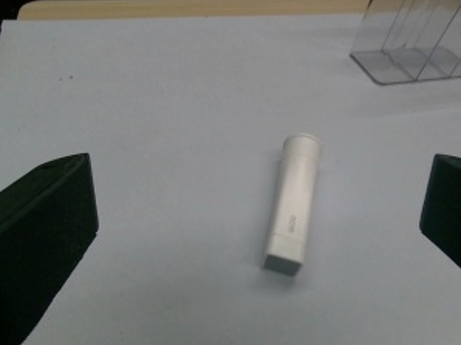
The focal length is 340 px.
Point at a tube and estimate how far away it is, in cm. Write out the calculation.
Position in the image: (293, 203)
Endpoints: (276, 201), (311, 207)
Apparent size = √((311 − 276)² + (207 − 201)²) = 36 px
Physical size ≈ 2.0 cm
Distance = focal length × physical size ÷ apparent size = 340 × 2.0 ÷ 36 = 18.9 cm
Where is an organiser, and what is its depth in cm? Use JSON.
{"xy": [443, 28], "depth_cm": 28.6}
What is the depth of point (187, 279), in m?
0.17
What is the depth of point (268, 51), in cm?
33.2
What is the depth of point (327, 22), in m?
0.39
